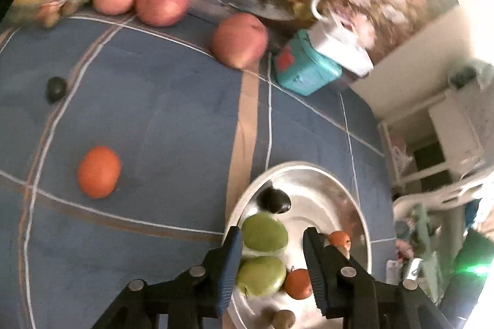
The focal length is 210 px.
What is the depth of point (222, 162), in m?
0.210
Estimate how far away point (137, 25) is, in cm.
17.9
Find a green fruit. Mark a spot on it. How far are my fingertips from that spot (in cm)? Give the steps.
Where the fingertips would meet: pixel (270, 230), depth ≈ 13.1 cm
Green fruit: pixel (265, 234), depth ≈ 18.4 cm
Forward = object depth − fingertip depth = 18.4 − 13.1 = 5.3 cm
Right of the fingertips ≈ -0.5 cm
Down from the fingertips ≈ 1.8 cm
Straight-line distance = √(forward² + right² + down²) = √(5.3² + (-0.5)² + 1.8²) = 5.6 cm
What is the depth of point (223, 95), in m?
0.233
